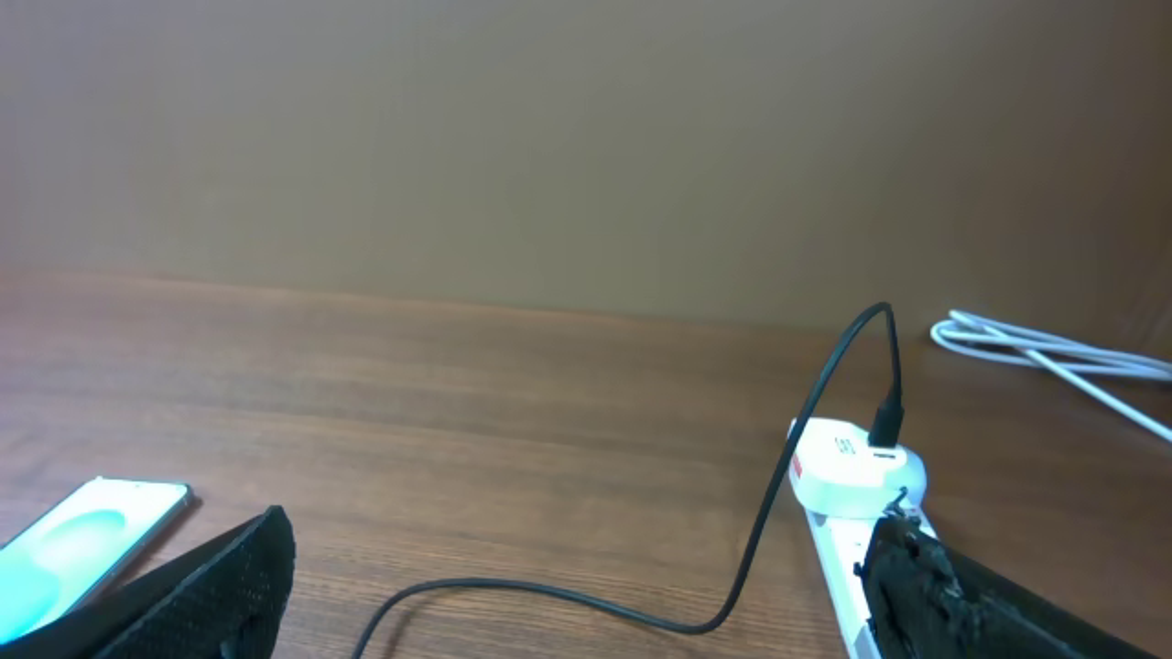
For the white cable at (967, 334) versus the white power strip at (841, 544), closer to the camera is the white power strip.
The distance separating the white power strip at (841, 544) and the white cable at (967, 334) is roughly 15.4 inches.
